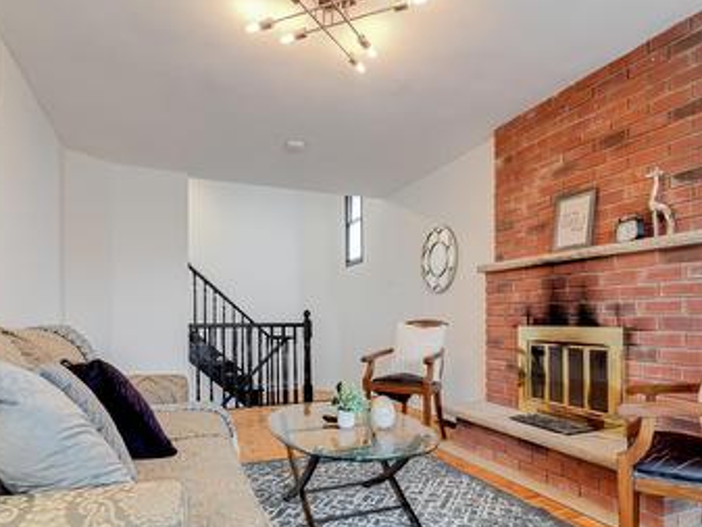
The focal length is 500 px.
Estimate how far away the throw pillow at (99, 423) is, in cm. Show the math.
Edge pixels: (38, 366), (137, 478)
Real size ≈ 41.9 cm
Size in the image = sqrt((137 - 38)^2 + (478 - 366)^2) = 149 px
Depth = focal length * real size / size in the image = 500 * 41.9 / 149 = 140.6 cm
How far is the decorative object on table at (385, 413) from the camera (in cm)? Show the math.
Edge pixels: (383, 396), (383, 429)
Real size ≈ 15.2 cm
Size in the image = 429 - 396 = 33 px
Depth = focal length * real size / size in the image = 500 * 15.2 / 33 = 230.3 cm
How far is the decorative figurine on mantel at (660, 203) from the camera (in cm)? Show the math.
Edge pixels: (653, 168), (665, 234)
Real size ≈ 33.4 cm
Size in the image = sqrt((665 - 653)^2 + (234 - 168)^2) = 67 px
Depth = focal length * real size / size in the image = 500 * 33.4 / 67 = 249.3 cm
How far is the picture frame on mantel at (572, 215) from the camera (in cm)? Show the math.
Edge pixels: (576, 192), (573, 248)
Real size ≈ 33.7 cm
Size in the image = sqrt((576 - 573)^2 + (248 - 192)^2) = 56 px
Depth = focal length * real size / size in the image = 500 * 33.7 / 56 = 300.9 cm
